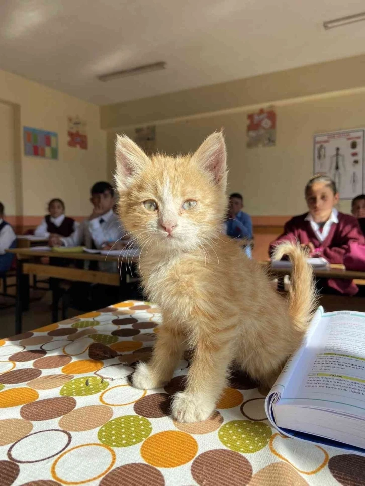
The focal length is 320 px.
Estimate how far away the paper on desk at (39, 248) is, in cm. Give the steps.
Edge pixels: (28, 249), (50, 248)
Physical span ≈ 16.1 cm
Apparent span = √((50 - 28)² + (249 - 248)²) = 22 px
Distance from the camera = focal length × physical span / apparent span = 320 × 16.1 / 22 = 234.2 cm
